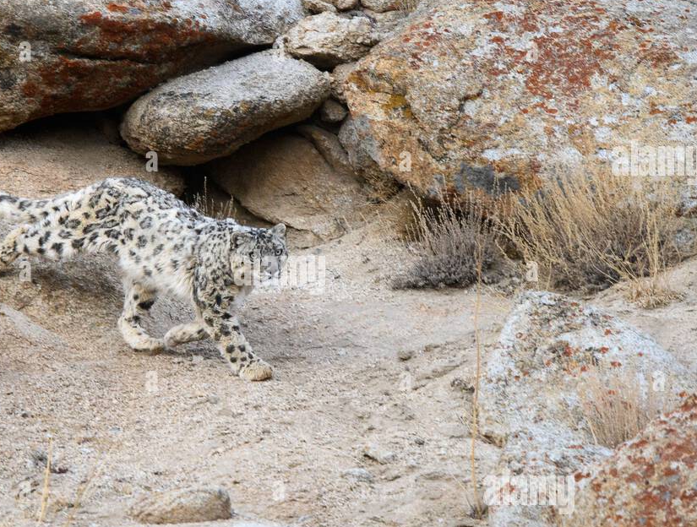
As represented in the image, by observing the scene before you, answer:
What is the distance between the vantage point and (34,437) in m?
7.34

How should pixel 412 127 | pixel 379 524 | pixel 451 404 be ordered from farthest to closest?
pixel 412 127 → pixel 451 404 → pixel 379 524

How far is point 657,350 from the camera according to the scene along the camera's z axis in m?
7.36

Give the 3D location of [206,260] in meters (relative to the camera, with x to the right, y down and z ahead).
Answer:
(-1.07, -0.02, 8.95)

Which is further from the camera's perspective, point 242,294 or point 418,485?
point 242,294

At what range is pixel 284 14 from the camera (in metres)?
12.4

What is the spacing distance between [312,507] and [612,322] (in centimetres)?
228

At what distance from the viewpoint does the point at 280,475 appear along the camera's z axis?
7.06 m

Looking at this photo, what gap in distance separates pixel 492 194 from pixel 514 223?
40 cm

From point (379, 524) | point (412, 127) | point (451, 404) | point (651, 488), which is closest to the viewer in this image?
point (651, 488)

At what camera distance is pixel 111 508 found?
641 cm

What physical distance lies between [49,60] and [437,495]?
614 cm

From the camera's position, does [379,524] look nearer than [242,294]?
Yes

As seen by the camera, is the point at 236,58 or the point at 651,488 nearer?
the point at 651,488

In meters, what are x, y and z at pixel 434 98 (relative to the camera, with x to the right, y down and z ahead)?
(0.76, -1.46, 10.69)

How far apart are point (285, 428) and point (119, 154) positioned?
490 centimetres

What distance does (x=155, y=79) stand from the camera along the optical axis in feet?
37.9

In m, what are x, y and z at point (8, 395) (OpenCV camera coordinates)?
(-2.27, 0.88, 7.80)

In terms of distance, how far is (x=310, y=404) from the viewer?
27.1 ft

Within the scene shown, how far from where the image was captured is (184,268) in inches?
357

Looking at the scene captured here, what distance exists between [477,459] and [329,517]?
3.60 ft

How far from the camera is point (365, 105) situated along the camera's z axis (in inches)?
435

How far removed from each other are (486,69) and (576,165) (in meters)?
1.26
